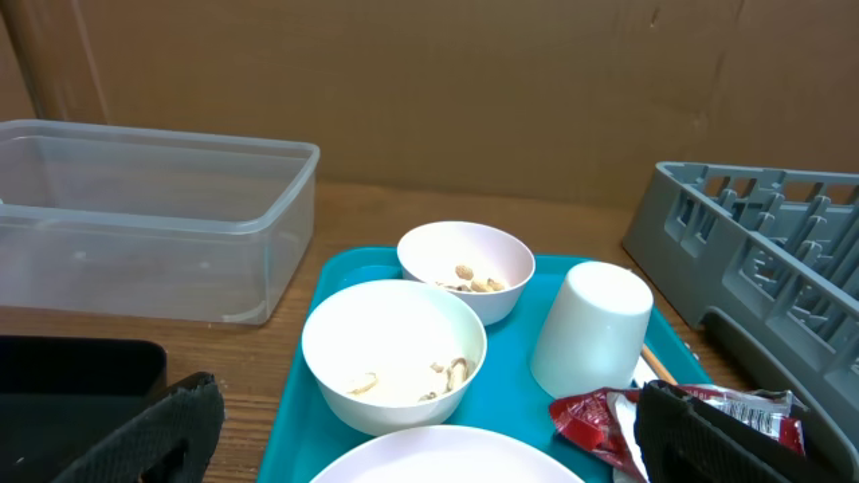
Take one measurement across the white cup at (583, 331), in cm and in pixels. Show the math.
Real span ≈ 6.3 cm
Edge pixels: (547, 318), (640, 351)
Span in pixels = sqrt((640 - 547)^2 + (351 - 318)^2) = 99 px
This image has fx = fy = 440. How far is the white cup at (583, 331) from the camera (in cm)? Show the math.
Distance = focal length * real span / span in pixels = 440 * 6.3 / 99 = 28.0 cm
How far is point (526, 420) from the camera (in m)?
0.291
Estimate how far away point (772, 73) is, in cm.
53.9
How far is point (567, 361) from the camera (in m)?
0.297
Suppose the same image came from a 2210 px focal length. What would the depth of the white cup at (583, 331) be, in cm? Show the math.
Distance = focal length * real span / span in pixels = 2210 * 6.3 / 99 = 140.6 cm
